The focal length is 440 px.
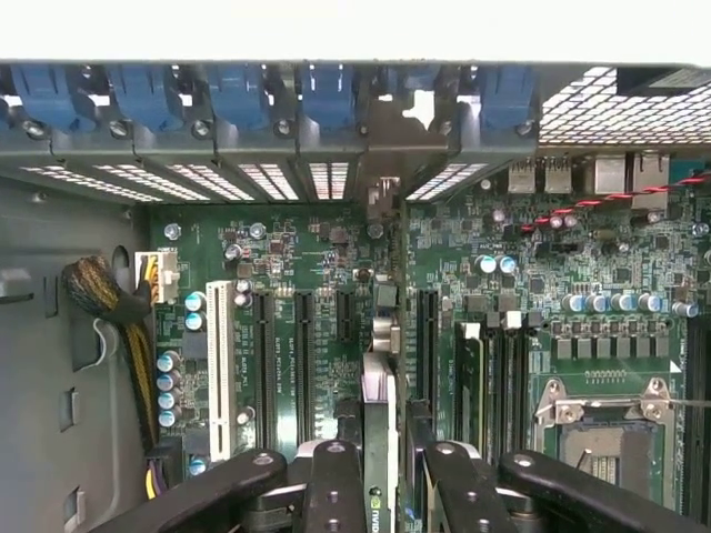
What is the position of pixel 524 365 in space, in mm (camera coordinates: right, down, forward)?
(86, 47, 219)

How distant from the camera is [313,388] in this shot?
21.8cm

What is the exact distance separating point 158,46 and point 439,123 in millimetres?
68

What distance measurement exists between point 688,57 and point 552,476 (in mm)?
82

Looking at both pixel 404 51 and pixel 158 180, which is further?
pixel 158 180

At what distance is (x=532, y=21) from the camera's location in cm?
6.9

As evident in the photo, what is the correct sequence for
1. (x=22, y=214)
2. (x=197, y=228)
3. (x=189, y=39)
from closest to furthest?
(x=189, y=39), (x=22, y=214), (x=197, y=228)

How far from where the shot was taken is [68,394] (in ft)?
0.519

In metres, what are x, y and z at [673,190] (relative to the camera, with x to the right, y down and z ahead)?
(0.165, -0.042, 0.224)

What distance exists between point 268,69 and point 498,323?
0.504 ft

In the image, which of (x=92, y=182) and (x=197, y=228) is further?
(x=197, y=228)

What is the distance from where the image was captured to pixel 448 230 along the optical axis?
220 millimetres

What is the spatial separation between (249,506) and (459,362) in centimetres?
14.5

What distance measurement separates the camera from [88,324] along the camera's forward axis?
16.9 centimetres

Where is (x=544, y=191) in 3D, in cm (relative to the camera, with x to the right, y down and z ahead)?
(9.0, -3.8, 20.6)

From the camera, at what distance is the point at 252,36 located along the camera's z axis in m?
0.068

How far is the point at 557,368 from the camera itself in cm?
22.4

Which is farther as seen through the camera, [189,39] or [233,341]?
[233,341]

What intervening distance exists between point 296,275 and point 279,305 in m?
0.017

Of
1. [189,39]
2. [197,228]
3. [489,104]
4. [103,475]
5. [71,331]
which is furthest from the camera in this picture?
[197,228]

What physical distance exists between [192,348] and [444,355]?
125mm

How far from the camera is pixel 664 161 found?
19.4cm

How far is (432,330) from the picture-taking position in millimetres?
217
